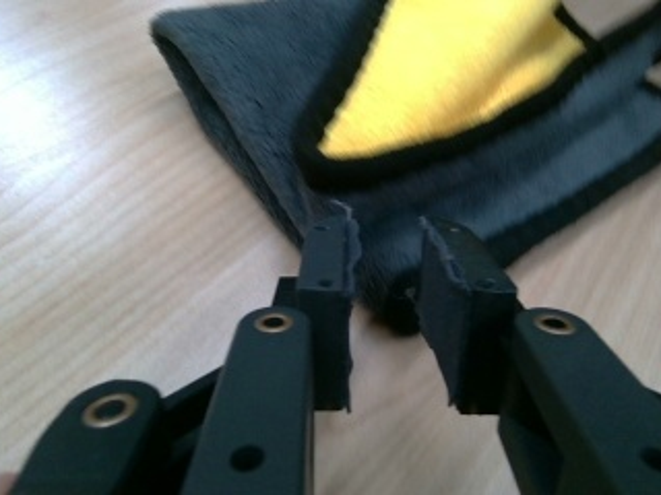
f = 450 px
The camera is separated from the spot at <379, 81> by 15.1 cm.
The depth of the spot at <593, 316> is 14.1 cm.
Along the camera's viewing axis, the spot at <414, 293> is 12.2 cm out.
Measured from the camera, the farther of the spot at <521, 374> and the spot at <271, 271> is the spot at <271, 271>.
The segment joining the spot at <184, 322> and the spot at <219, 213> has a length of 4.1 cm.
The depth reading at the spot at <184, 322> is 12.8 cm.
